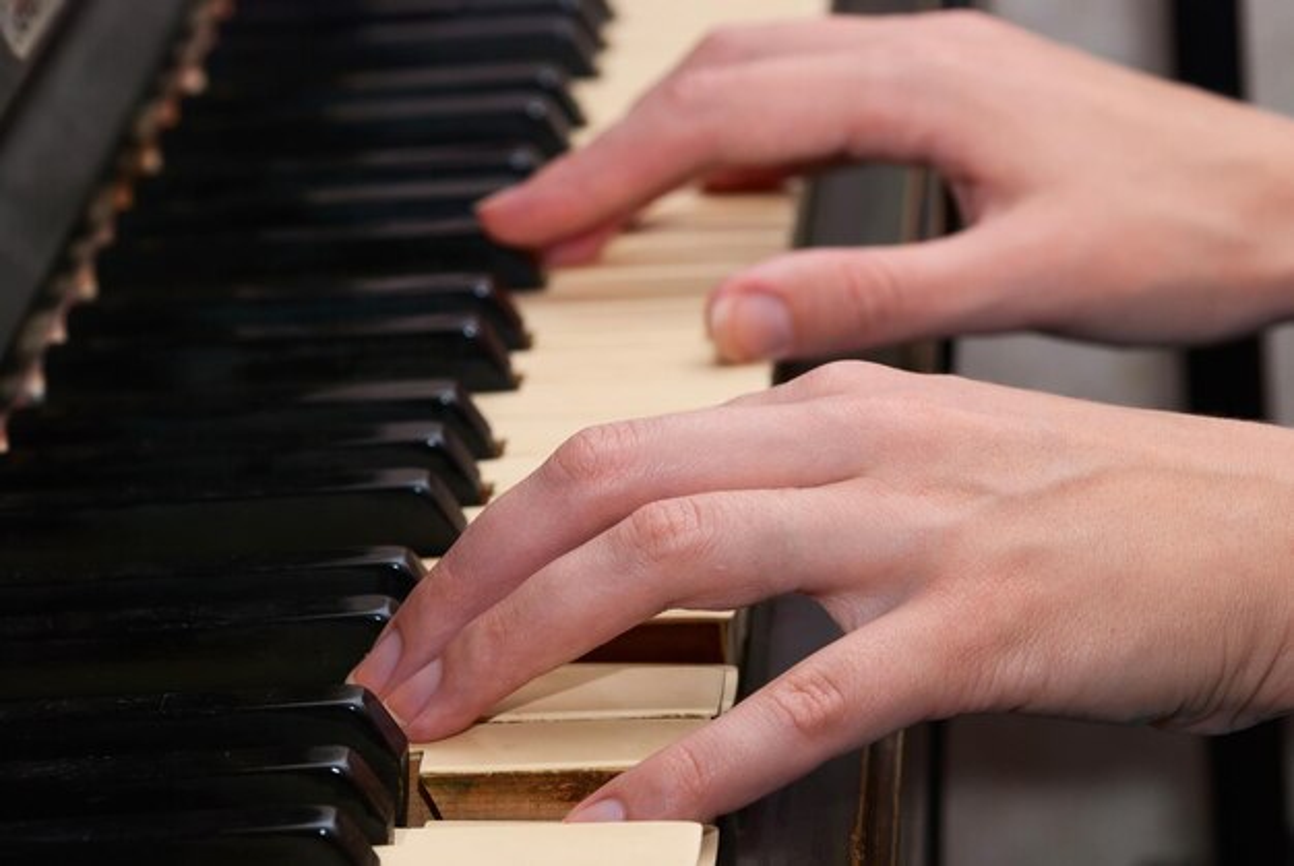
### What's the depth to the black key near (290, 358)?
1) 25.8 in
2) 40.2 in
1)

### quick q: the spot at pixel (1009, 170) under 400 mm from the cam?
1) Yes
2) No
2)

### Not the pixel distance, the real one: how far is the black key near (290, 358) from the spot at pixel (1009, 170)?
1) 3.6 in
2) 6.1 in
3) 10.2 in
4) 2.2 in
2)

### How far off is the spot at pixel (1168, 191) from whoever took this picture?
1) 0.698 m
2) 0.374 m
1)

